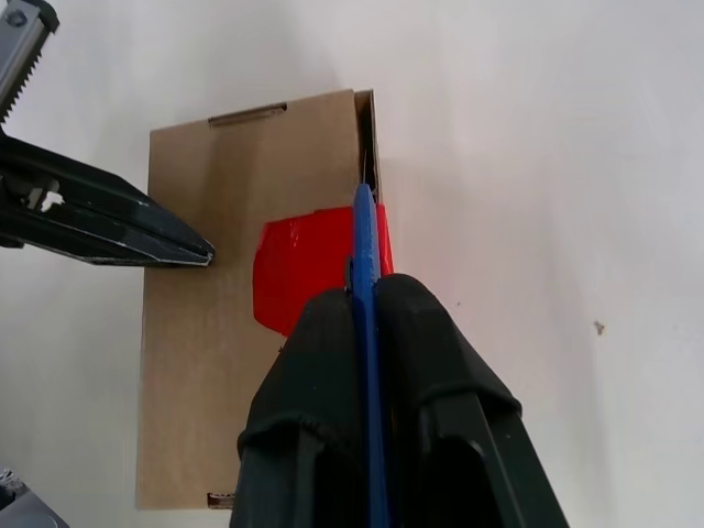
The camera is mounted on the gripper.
**From this vantage point, how far off is the point at x=548, y=213? Reply in plain English.**
In this image, the depth of the point at x=548, y=213 is roughly 20.7 cm.

**From this vantage point, how far off is the point at x=408, y=156? Reply in plain English.**
In this image, the depth of the point at x=408, y=156 is roughly 23.0 cm.

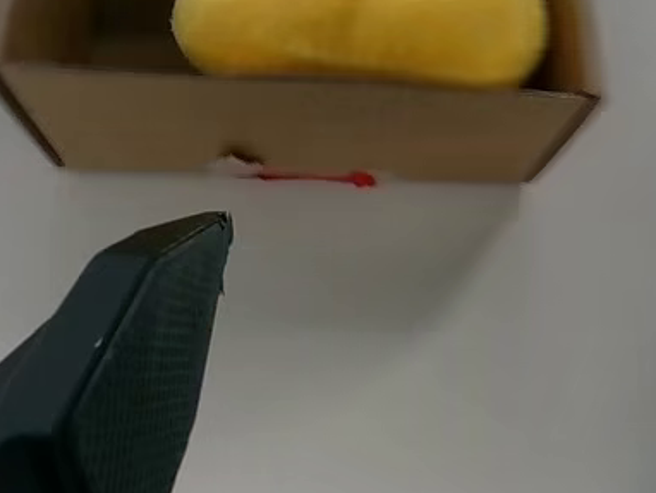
**From this vantage point, how far off is the point at x=450, y=280? Reply in plain English.**
In this image, the depth of the point at x=450, y=280 is roughly 22.0 cm.

**From this vantage point, how far off is the point at x=76, y=169? Reply in plain English.**
In this image, the depth of the point at x=76, y=169 is roughly 23.0 cm.

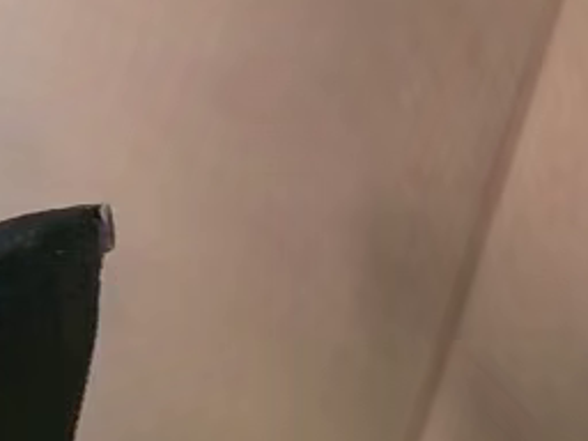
**From this vantage point, how far off is the point at x=28, y=423? Reply in plain English.**
In this image, the depth of the point at x=28, y=423 is roughly 8.1 cm.

**From this vantage point, how far off is the point at x=476, y=184? Reply in plain English.**
In this image, the depth of the point at x=476, y=184 is roughly 15.9 cm.

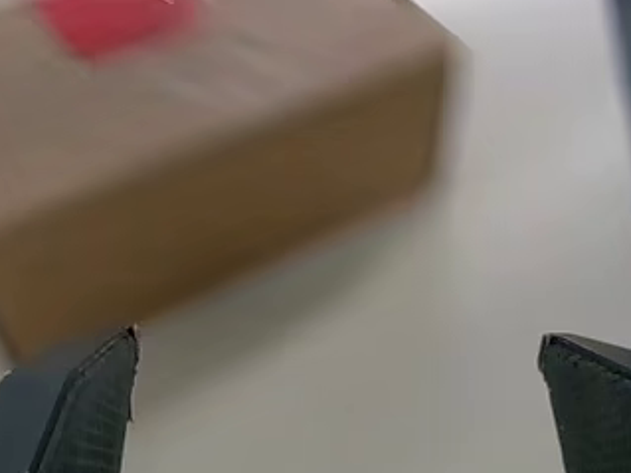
**From this vantage point, how far off is the point at x=359, y=40? Reply in plain English.**
In this image, the depth of the point at x=359, y=40 is roughly 24.2 cm.

**From this vantage point, how far off is the point at x=232, y=139? Reply in plain English.**
In this image, the depth of the point at x=232, y=139 is roughly 21.5 cm.

